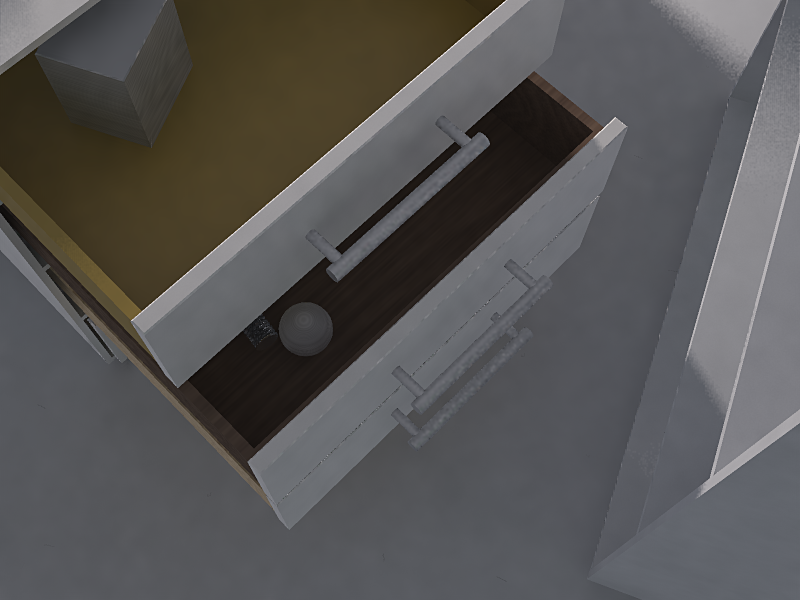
How far does the spot at (558, 254) lie from the point of view of this shot? -> Approximately 893 millimeters
Can you see whether the ball located at (305, 329) or the box located at (119, 67) is farther from the camera? -> The ball
Say which is more distant from the camera: the spot at (228, 217) or the spot at (97, 347). -> The spot at (97, 347)
What's nearer the camera in this picture, the spot at (130, 369) or the spot at (102, 220)? -> The spot at (102, 220)
